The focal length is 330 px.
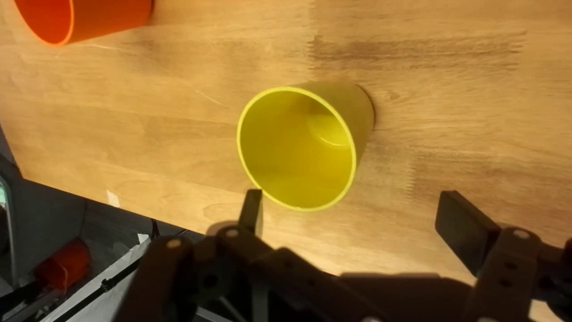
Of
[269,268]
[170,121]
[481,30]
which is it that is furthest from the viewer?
[170,121]

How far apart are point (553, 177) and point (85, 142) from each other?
0.504 metres

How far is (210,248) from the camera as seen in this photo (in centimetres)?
11.4

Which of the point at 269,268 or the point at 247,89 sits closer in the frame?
the point at 269,268

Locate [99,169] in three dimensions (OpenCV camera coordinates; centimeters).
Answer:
(-25.9, 0.9, 45.5)

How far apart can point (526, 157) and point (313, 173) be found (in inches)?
5.41

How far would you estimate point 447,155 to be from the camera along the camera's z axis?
23.3 cm

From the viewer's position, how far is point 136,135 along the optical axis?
0.388 meters

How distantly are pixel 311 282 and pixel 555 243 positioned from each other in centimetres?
22.5

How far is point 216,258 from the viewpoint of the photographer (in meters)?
0.112

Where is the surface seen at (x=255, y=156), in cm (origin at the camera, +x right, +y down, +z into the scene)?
(-2.2, -0.5, 22.9)

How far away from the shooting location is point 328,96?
0.596 feet

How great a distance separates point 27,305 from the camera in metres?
2.351

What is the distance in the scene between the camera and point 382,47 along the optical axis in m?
0.224

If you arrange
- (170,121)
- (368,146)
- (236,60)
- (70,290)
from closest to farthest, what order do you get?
(368,146) → (236,60) → (170,121) → (70,290)

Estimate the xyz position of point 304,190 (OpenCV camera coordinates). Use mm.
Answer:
(12, 18, 217)

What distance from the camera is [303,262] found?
0.092 meters

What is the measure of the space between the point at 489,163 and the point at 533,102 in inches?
1.78

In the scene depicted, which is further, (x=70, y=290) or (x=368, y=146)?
(x=70, y=290)

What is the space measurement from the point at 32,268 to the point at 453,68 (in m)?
2.299

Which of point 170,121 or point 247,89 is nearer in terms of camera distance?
point 247,89

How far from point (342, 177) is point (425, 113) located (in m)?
0.077

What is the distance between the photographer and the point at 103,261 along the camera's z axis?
6.980ft
